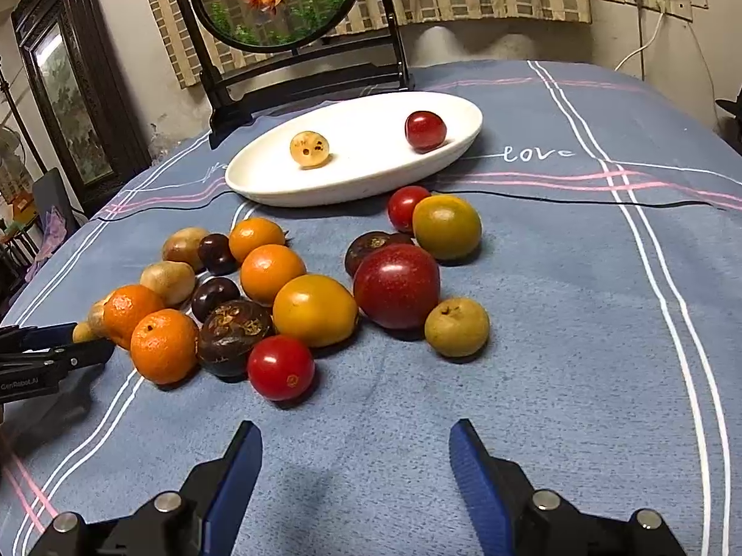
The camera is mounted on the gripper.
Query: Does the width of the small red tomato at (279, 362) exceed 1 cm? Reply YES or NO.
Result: YES
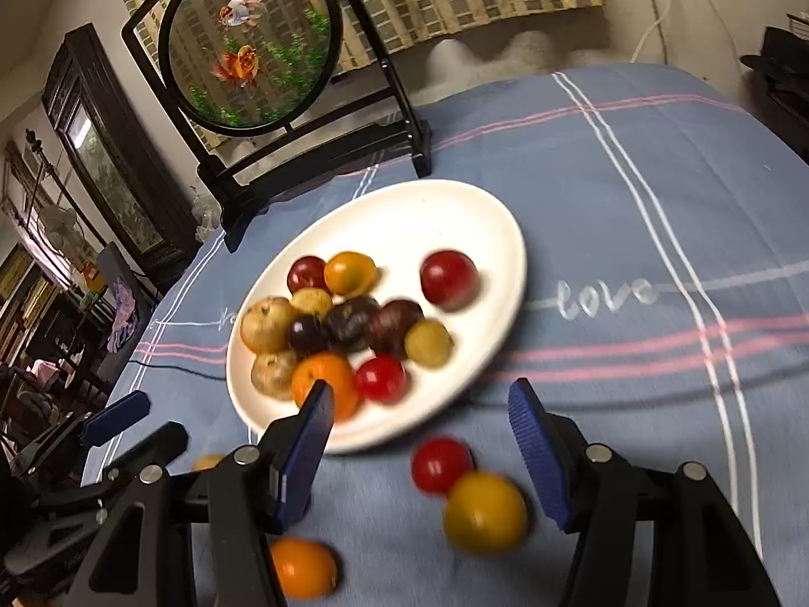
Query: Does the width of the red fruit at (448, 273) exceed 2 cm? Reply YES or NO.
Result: YES
